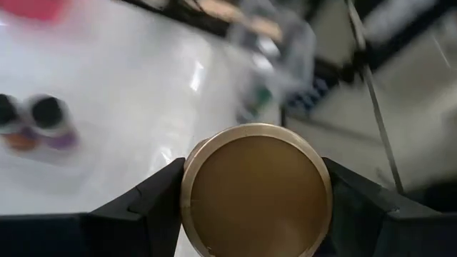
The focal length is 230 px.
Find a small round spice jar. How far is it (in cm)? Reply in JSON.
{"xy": [54, 130], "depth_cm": 33.4}
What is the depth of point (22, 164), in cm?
38.1
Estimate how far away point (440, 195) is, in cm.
155.0
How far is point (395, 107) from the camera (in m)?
2.339
